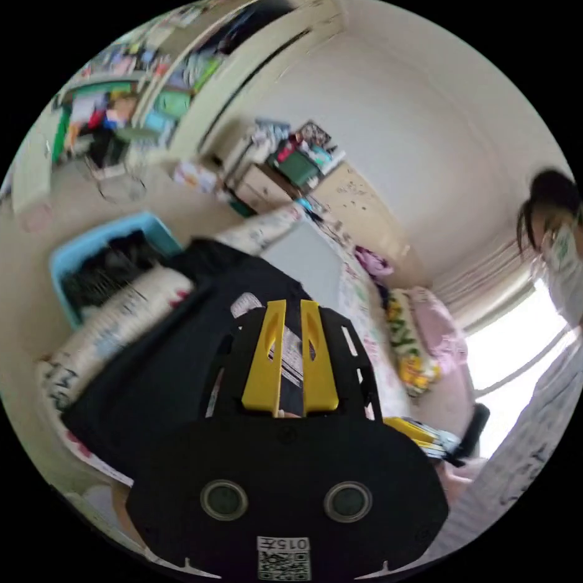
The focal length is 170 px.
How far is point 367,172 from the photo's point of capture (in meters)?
2.02

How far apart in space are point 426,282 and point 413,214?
1326 millimetres

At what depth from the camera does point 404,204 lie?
212.1 centimetres

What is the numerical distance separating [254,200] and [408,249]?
8.306ft

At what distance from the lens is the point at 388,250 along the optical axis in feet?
8.53

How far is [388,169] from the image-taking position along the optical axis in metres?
1.89

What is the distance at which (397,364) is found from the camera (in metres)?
1.62

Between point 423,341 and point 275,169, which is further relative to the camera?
point 275,169

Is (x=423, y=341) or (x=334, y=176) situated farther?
(x=334, y=176)

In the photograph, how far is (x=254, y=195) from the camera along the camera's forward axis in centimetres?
200.5

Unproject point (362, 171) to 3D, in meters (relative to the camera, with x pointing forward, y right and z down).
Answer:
(2.028, 0.997, -1.705)

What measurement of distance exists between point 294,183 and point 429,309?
229.1 cm

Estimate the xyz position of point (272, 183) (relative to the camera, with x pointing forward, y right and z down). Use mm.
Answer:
(1872, -230, -1298)

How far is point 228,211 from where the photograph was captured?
205.5 cm

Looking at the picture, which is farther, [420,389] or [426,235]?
[426,235]

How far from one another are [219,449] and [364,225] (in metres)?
2.88

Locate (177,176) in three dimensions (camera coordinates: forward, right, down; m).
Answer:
(1.702, -1.483, -1.514)

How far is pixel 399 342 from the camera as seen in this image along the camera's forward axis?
1674 mm

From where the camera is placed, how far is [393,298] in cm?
216.8

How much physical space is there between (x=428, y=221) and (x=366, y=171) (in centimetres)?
125.0

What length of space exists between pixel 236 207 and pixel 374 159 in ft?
6.66
